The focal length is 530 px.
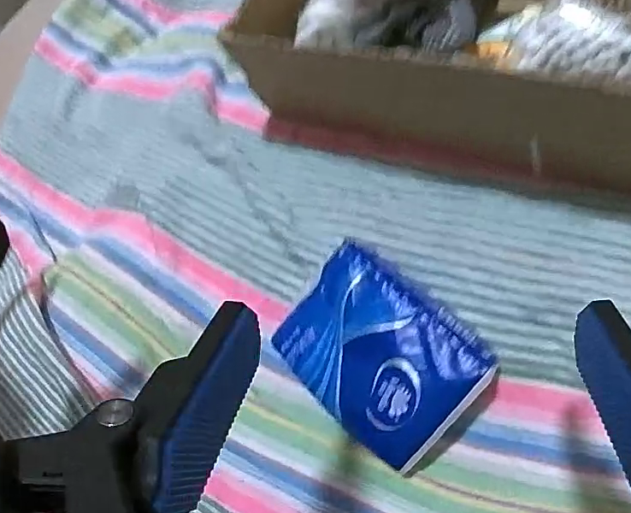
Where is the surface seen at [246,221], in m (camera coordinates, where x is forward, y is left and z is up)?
(0.242, 0.032, 0.015)

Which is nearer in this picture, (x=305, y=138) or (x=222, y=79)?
(x=305, y=138)

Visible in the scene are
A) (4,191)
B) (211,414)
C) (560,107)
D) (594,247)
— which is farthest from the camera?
(4,191)

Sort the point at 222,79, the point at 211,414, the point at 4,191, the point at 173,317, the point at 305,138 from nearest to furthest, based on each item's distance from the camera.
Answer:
the point at 211,414 < the point at 173,317 < the point at 305,138 < the point at 222,79 < the point at 4,191

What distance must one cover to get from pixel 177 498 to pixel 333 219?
0.16 metres

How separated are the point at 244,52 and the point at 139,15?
0.761 feet

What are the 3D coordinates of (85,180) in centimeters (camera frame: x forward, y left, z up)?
(33.7, 16.1, 4.5)

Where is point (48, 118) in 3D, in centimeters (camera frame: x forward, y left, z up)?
(34.8, 20.3, 9.1)

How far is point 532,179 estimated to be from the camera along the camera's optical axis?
19.8cm

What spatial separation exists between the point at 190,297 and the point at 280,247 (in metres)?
0.05

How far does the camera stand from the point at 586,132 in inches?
6.21

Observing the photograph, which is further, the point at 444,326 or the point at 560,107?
the point at 444,326

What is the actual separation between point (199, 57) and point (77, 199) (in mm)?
127

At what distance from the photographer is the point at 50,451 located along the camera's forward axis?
0.08m

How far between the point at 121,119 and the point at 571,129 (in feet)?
0.95

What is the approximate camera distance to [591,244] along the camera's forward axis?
6.99 inches

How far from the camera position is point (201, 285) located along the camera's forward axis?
241 millimetres

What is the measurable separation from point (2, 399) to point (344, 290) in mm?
173

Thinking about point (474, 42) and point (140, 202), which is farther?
point (140, 202)

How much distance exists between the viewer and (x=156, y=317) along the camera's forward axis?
235 millimetres

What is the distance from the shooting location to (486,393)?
185 millimetres

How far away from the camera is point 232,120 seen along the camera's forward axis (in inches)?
10.93

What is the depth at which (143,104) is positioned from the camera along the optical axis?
13.15 inches
